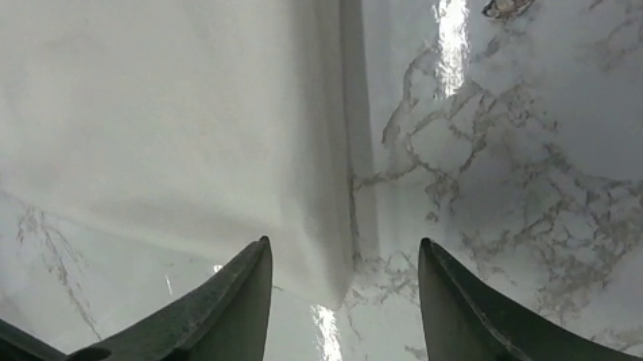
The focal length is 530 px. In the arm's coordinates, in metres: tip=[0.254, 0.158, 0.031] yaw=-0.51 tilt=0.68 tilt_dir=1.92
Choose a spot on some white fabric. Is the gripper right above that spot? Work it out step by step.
White fabric: pixel (130, 12)
Spot straight below the gripper: (381, 221)
Gap right in the image ≈ -0.088 m
Gap up in the image ≈ 0.059 m
Image right, in the arm's axes = (cos(yaw), sin(yaw)) = (cos(-0.51), sin(-0.51)) = (0.873, -0.488)
Image up, in the arm's axes = (-sin(yaw), cos(yaw)) = (0.488, 0.873)
Move = gap right × image right + gap up × image up = -0.088 × (0.873, -0.488) + 0.059 × (0.488, 0.873) = (-0.048, 0.094) m
New position = tip + move = (0.254, 0.158) + (-0.048, 0.094) = (0.206, 0.252) m
Distance to move = √((-0.048)² + 0.094²) = 0.106 m
Lined up (within 0.02 m)? 0.106 ≥ 0.02, so no
